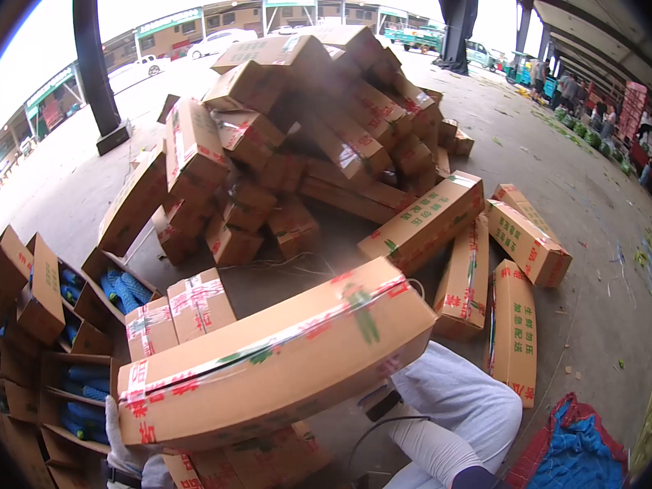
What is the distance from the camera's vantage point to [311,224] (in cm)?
87.5

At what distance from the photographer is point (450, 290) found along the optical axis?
2.293 feet

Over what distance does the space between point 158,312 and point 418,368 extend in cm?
65.8

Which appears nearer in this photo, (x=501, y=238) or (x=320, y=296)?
(x=320, y=296)

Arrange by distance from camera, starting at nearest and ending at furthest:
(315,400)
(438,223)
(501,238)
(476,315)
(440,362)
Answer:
(315,400)
(440,362)
(476,315)
(438,223)
(501,238)

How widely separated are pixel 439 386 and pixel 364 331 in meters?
0.33

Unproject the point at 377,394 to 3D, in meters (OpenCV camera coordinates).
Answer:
(0.089, 0.261, 0.374)

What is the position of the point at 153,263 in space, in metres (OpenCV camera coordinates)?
(-0.755, 0.080, 0.902)

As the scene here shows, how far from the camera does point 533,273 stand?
2.012 feet

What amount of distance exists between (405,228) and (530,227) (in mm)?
497

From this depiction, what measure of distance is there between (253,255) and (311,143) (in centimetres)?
50.7

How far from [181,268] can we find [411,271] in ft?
2.88

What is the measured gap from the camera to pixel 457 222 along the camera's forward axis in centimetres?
79.6

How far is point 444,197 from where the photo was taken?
797mm

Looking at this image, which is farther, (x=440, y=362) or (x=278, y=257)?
(x=278, y=257)

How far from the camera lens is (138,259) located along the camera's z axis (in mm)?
909

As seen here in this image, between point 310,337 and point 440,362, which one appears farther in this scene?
point 440,362

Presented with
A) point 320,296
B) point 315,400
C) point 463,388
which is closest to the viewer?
point 315,400

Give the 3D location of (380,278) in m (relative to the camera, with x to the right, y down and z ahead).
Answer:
(0.082, 0.051, 0.368)

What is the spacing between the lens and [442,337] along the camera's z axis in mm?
700

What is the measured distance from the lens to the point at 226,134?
0.74 meters

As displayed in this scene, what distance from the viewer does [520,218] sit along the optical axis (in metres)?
0.76

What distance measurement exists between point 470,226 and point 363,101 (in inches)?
24.44
